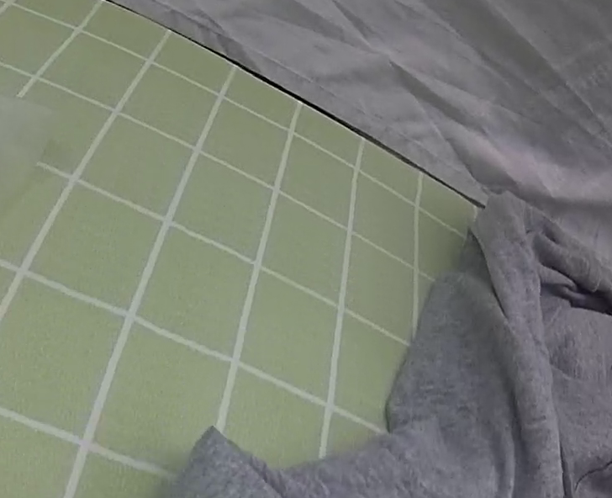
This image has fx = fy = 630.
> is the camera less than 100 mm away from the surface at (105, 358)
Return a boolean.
False
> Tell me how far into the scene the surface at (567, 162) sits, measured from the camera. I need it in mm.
The camera is 348 mm from the surface at (567, 162).
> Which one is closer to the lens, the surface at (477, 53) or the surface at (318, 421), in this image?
The closer one is the surface at (318, 421).
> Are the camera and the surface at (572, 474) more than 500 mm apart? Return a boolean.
False
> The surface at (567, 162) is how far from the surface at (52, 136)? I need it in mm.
Straight line: 276 mm.
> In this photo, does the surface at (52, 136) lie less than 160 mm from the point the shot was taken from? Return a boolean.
False
